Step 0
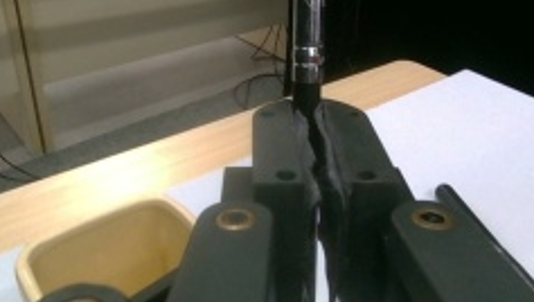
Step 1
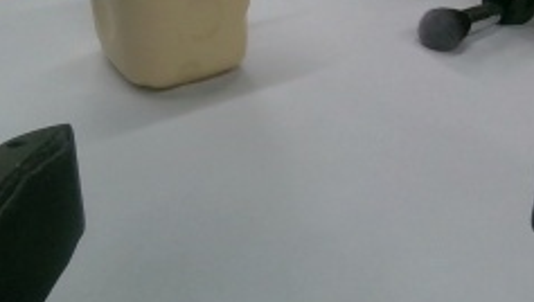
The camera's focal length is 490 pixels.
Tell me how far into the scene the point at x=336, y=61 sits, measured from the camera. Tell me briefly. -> 33.8 cm, roughly.
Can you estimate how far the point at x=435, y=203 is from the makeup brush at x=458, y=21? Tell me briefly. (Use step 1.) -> Around 17.0 cm, point to point.
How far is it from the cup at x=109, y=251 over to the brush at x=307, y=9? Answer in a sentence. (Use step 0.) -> The distance is about 19.6 cm.
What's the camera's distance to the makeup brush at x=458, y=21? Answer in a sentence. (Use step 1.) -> That's 34.4 cm.
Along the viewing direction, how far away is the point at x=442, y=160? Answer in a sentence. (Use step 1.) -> The point at x=442, y=160 sits about 26.1 cm away.
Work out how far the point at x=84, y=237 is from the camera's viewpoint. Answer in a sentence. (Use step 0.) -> It's 24.3 cm away.
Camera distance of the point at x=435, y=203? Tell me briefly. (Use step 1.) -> Roughly 23.6 cm from the viewpoint.
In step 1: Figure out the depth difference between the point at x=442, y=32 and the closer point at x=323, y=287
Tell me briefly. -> Something like 15.3 cm.
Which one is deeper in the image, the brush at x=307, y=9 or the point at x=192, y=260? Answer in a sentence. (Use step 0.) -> That would be the brush at x=307, y=9.
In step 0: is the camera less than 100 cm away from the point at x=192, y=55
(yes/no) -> No
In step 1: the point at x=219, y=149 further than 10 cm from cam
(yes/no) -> Yes
